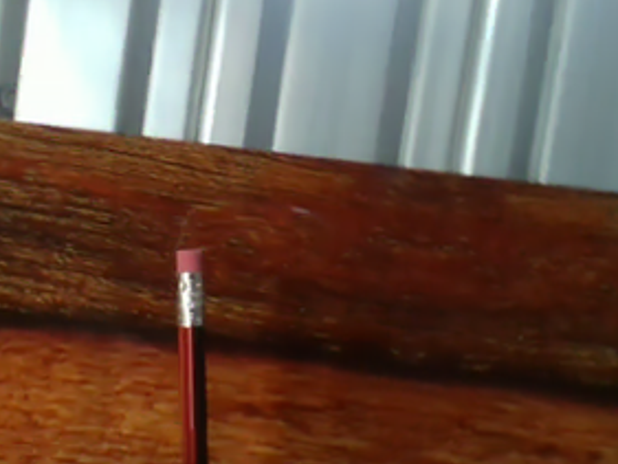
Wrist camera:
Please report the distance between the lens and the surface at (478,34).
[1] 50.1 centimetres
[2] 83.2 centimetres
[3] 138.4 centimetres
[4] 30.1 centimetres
4
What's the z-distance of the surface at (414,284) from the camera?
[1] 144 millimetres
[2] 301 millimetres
2
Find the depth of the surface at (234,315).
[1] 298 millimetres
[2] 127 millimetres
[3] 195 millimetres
1
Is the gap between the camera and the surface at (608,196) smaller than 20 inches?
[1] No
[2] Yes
2
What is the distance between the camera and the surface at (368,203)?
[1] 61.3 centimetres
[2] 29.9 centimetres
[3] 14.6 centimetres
2
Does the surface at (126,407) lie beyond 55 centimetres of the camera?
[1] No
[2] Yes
1
